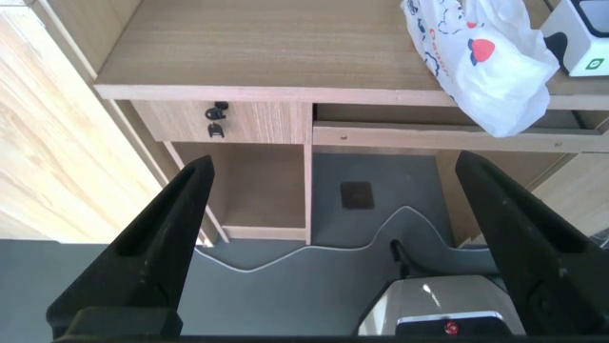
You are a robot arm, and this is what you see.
[request] More than 30 centimeters between the camera and the surface at 419,126? Yes or no?
[reply] Yes.
[request] Can you tell how far the surface at 144,152 is from the camera, in cm? Tell me briefly.
[reply] Close to 60.1 centimeters.
[request] farther from camera: the surface at 377,143 or the surface at 47,297? Tell me briefly.
[reply] The surface at 47,297 is more distant.
[request] Work out whether the surface at 462,131 or the surface at 93,296 is the more distant one. Tell me briefly.
[reply] That would be the surface at 462,131.
